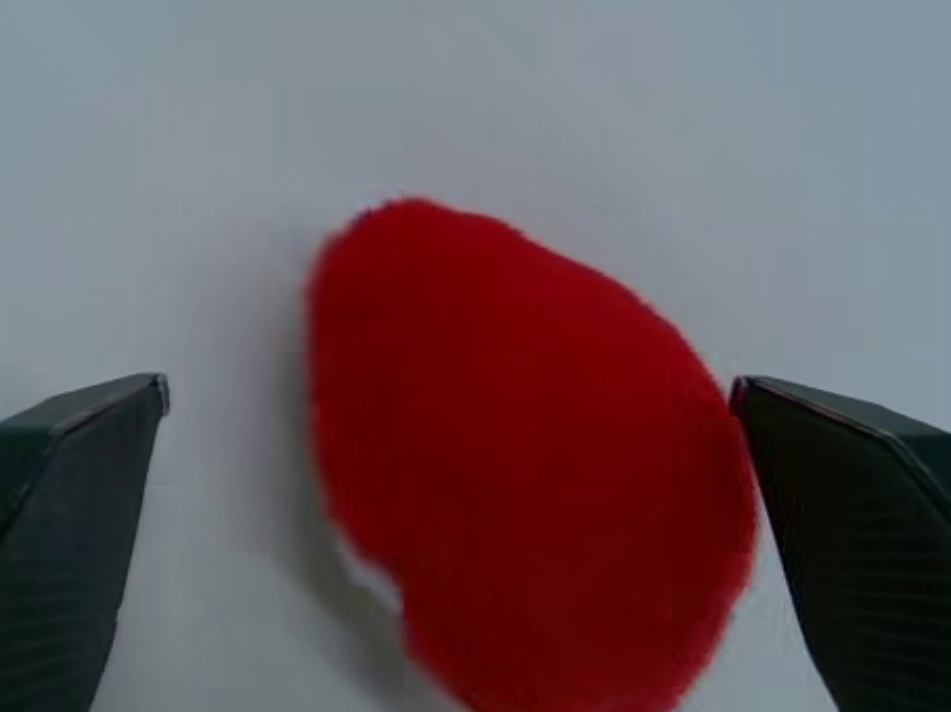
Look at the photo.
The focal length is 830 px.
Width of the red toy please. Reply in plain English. 2.0 in
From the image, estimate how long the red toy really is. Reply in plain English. 3.0 in.
